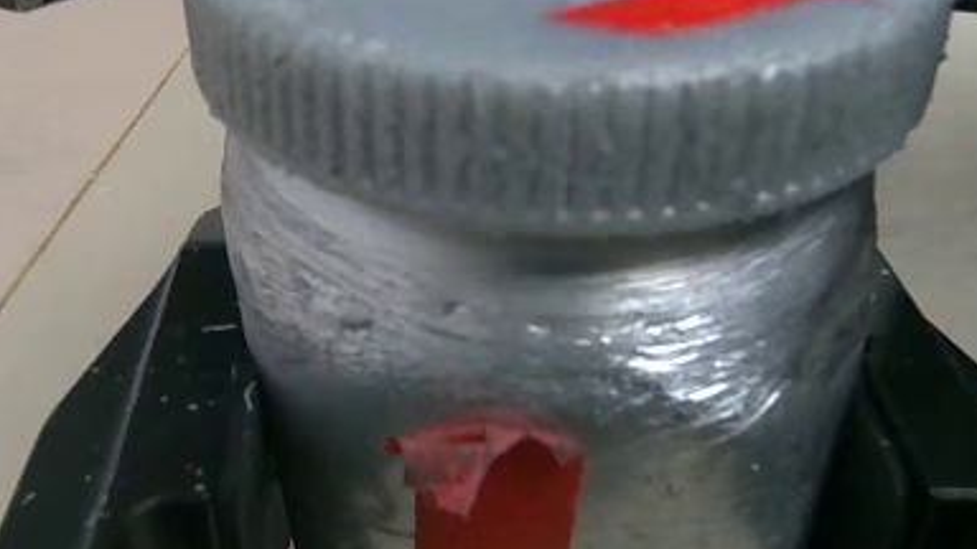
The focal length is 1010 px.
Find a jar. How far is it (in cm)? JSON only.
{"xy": [561, 252], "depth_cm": 5.3}
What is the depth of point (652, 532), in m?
0.06
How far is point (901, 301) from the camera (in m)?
0.07
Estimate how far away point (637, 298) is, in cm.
5.4
